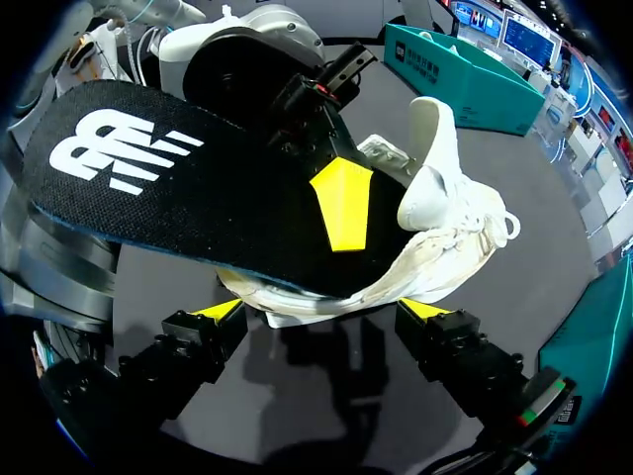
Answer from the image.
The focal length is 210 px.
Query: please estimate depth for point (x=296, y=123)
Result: ~11.7 cm
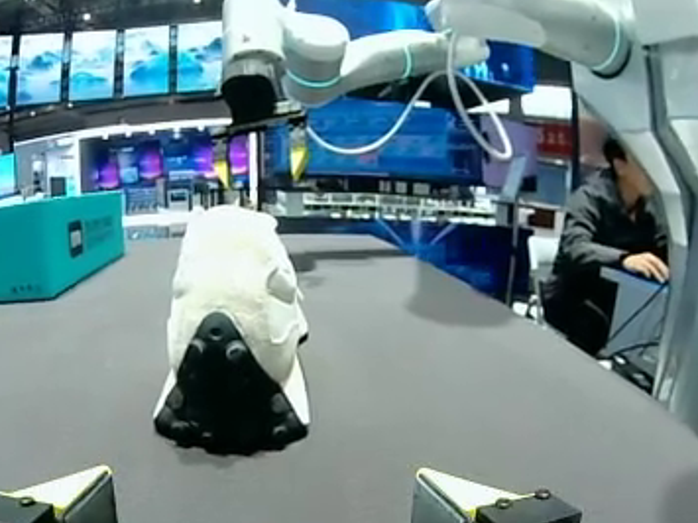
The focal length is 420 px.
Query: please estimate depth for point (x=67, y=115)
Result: ~434.8 cm
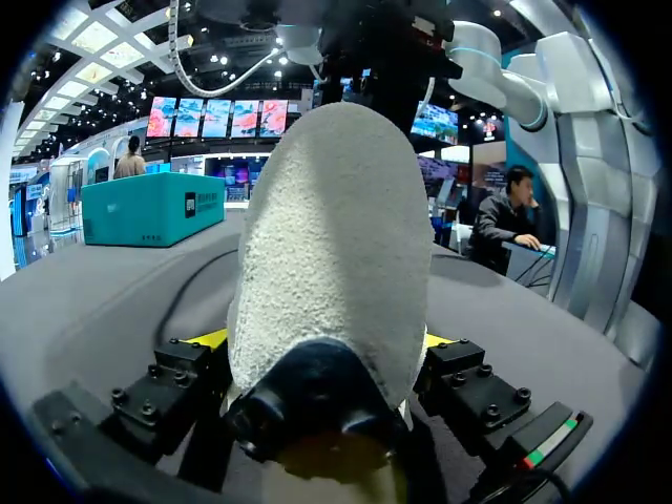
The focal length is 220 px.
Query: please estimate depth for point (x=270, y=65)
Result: ~386.8 cm
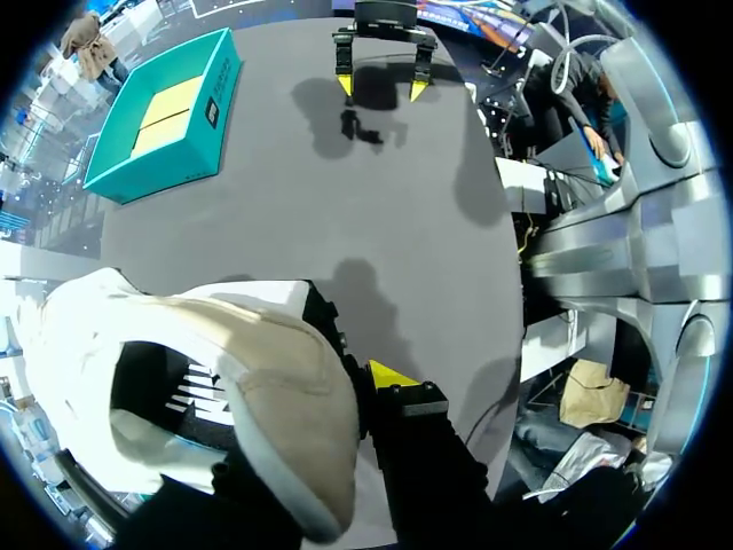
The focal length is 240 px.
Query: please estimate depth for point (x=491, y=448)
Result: ~41.8 cm
